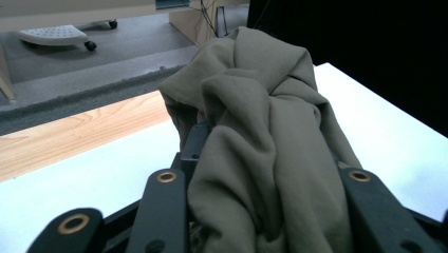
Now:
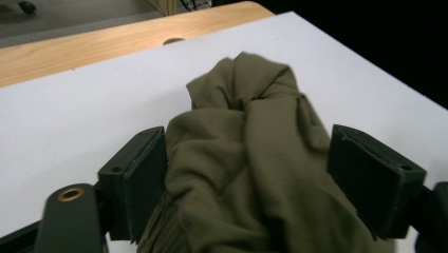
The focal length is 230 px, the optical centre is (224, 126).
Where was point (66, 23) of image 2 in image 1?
[119, 58]
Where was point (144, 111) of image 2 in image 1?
hidden
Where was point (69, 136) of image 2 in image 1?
hidden
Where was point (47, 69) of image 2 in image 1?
[153, 115]
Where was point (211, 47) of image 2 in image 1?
hidden
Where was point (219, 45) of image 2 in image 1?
hidden
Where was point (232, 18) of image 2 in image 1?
hidden
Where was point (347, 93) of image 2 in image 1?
[377, 135]
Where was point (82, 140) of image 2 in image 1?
hidden
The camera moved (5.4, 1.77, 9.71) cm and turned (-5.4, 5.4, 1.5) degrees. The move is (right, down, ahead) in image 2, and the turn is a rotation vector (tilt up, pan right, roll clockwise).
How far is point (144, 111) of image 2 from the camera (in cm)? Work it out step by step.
Same point in image 1: hidden, so can't triangulate
Estimated depth ≈ 23.2 cm
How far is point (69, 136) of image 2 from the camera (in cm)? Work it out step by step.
Same point in image 1: hidden, so can't triangulate
Estimated depth ≈ 19.9 cm
